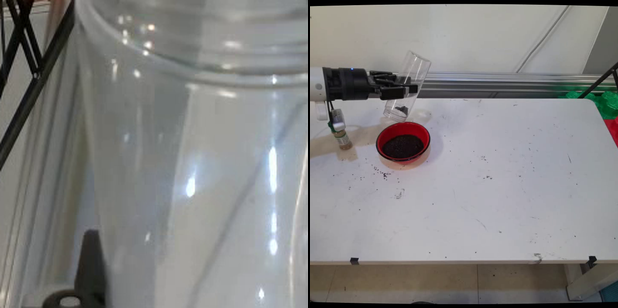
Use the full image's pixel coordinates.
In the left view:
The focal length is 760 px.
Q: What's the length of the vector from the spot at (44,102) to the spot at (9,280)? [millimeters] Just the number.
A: 279
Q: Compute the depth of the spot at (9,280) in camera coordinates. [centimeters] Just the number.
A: 114.1
